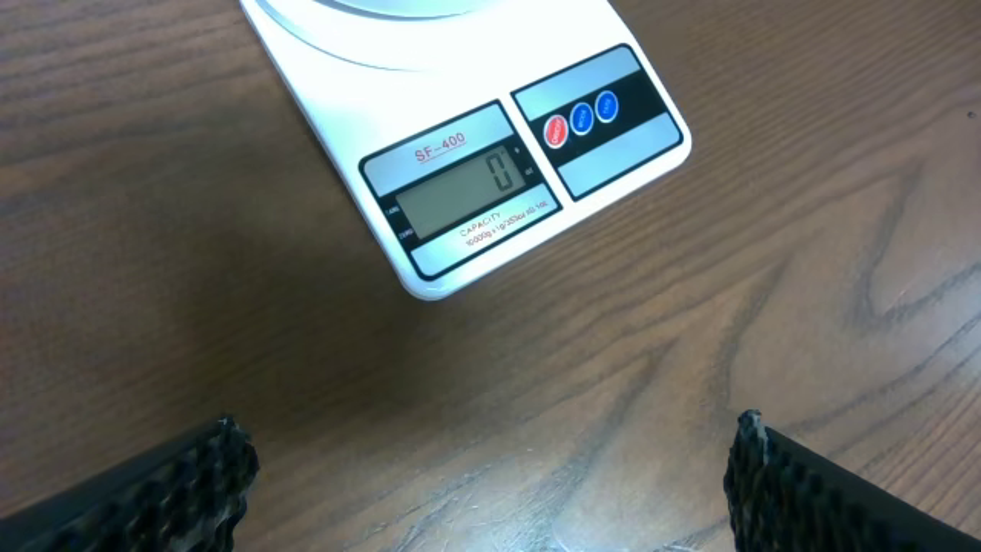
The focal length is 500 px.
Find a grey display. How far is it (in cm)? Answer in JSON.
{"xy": [485, 178], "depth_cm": 20.5}
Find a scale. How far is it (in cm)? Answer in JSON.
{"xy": [488, 108], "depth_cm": 21.1}
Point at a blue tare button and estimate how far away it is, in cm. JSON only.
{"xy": [607, 101], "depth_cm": 22.5}
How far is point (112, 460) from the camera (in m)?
0.171
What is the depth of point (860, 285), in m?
0.243
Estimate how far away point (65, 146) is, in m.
0.198
